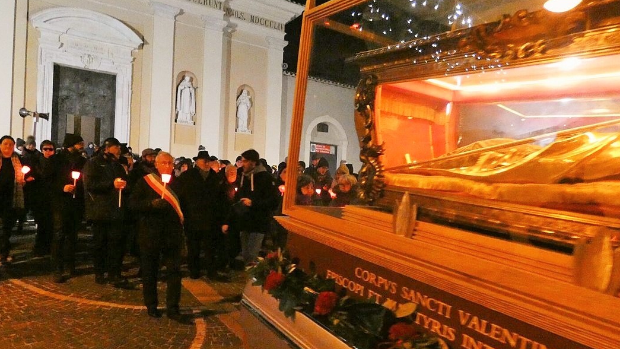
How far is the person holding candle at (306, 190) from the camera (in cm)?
377.1
